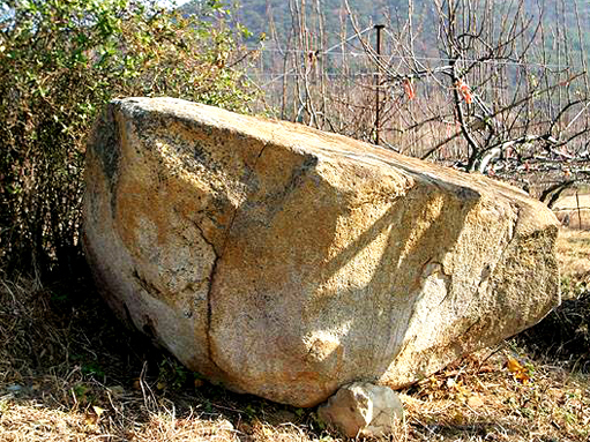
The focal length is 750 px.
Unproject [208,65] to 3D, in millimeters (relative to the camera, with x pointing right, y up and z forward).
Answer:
(-537, 968, 4699)

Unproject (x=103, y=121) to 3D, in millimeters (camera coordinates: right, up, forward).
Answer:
(-895, 464, 3544)

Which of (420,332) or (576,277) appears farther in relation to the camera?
(576,277)

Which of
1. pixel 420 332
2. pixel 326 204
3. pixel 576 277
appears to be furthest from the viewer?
pixel 576 277

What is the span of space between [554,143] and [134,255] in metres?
3.92

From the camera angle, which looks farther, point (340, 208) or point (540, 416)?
point (540, 416)

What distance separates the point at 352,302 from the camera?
3.40 metres

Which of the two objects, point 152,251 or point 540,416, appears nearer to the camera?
point 152,251

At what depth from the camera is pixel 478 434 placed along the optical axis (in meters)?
3.68

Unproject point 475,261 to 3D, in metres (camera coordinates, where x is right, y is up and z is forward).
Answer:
(0.90, -0.20, 3.77)

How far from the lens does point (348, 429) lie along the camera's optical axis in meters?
3.47

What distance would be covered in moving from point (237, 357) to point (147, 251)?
62 centimetres

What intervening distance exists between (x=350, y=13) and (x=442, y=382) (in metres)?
3.22

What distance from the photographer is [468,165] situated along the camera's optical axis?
5.83 metres

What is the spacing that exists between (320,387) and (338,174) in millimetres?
1011

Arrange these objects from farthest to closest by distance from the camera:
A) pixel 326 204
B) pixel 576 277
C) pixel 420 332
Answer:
pixel 576 277 → pixel 420 332 → pixel 326 204

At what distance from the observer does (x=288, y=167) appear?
3198 millimetres

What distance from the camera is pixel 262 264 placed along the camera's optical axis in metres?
3.24

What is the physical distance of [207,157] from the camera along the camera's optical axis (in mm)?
3217

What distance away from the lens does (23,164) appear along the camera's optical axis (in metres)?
4.20

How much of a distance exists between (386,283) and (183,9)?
2.35 m

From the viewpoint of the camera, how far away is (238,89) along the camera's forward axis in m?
5.01

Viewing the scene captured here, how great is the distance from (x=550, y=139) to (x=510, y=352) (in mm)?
1950
